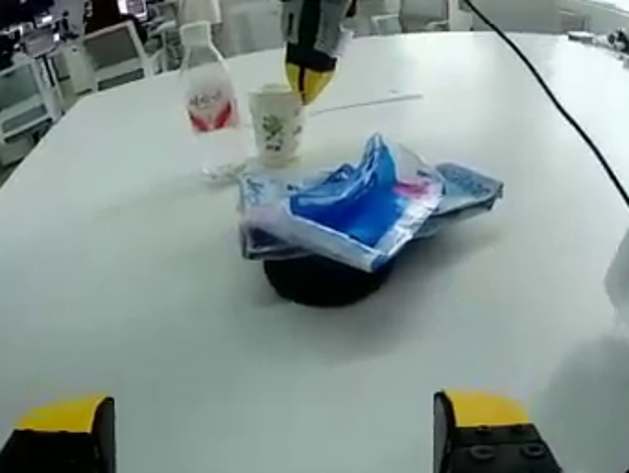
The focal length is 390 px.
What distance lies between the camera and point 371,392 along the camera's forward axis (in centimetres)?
21.2

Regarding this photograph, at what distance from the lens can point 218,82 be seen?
0.360 m

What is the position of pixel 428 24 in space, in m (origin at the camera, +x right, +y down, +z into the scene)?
(0.936, -1.636, 2.646)

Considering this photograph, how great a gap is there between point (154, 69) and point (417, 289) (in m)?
2.864

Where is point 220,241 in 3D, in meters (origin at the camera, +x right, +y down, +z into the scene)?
(-0.083, 0.004, 0.338)

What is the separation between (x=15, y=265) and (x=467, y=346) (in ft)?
1.435

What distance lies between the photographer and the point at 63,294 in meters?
0.295

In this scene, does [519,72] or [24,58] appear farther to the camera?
[24,58]

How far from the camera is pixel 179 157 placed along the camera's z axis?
495mm

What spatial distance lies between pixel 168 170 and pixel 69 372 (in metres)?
0.301

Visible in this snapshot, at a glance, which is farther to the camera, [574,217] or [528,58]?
[528,58]

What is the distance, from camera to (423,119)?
0.521m

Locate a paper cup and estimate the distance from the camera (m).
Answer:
(277, 128), 0.406 m

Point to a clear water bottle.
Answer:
(211, 89)

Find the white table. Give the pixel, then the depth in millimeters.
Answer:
(225,398), 215 millimeters

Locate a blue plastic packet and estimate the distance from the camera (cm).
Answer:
(364, 204), 26.5 cm

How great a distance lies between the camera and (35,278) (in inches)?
12.39

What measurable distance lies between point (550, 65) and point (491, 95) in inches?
15.41

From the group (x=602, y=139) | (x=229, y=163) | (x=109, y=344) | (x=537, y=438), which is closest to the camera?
(x=537, y=438)

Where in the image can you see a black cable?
[556, 102]

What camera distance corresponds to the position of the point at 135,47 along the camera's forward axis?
2227 millimetres

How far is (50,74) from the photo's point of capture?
273.4 cm
